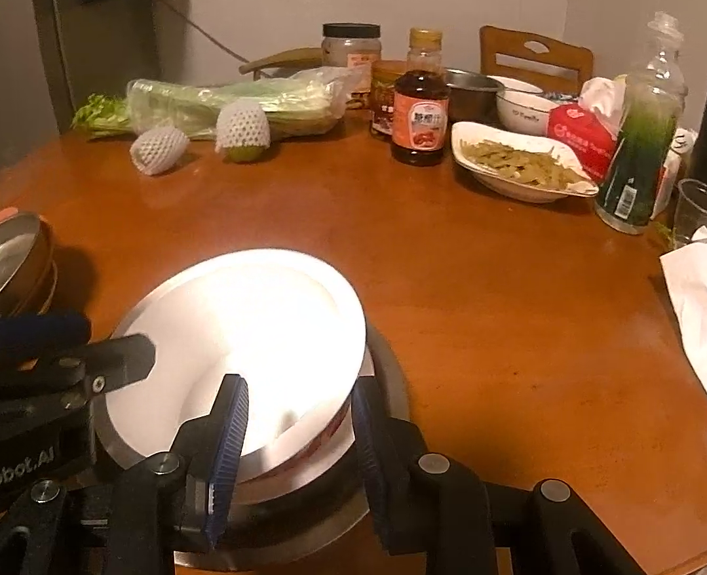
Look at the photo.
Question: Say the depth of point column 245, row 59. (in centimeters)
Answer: roughly 128.1 cm

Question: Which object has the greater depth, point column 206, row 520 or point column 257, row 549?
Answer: point column 257, row 549

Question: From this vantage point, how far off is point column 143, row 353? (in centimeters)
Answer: roughly 13.9 cm

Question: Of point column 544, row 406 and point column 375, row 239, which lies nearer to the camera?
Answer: point column 544, row 406

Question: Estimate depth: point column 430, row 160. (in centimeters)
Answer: roughly 43.0 cm

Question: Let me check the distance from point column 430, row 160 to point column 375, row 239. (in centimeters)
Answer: roughly 16.4 cm

